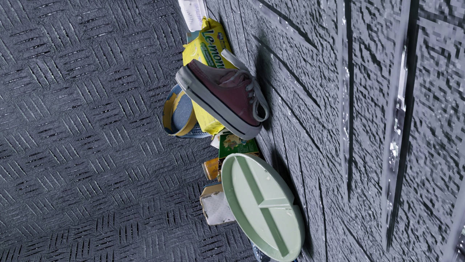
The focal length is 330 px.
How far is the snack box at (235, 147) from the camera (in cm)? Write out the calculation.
Edge pixels: (220, 135), (220, 181)
True size ≈ 11.5 cm
Apparent size = 181 − 135 = 46 px
Depth = focal length × true size ÷ apparent size = 330 × 11.5 ÷ 46 = 82.5 cm
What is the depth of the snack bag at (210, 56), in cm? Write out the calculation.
Edge pixels: (201, 29), (223, 128)
True size ≈ 23.1 cm
Apparent size = √((223 − 201)² + (128 − 29)²) = 101 px
Depth = focal length × true size ÷ apparent size = 330 × 23.1 ÷ 101 = 75.5 cm
